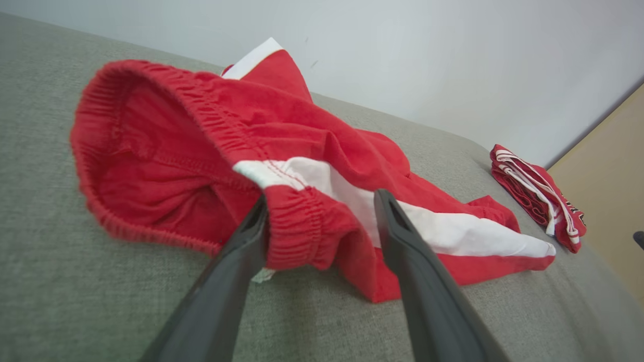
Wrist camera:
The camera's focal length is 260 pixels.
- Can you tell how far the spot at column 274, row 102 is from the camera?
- I'd say 5.2 in.
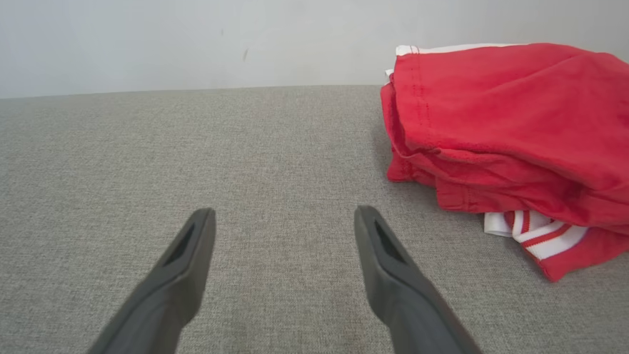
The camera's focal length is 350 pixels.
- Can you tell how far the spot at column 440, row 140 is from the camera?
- I'd say 7.3 in.
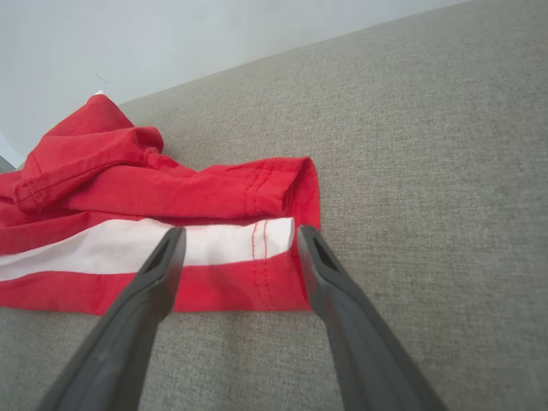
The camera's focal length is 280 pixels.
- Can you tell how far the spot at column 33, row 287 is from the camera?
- I'd say 6.6 in.
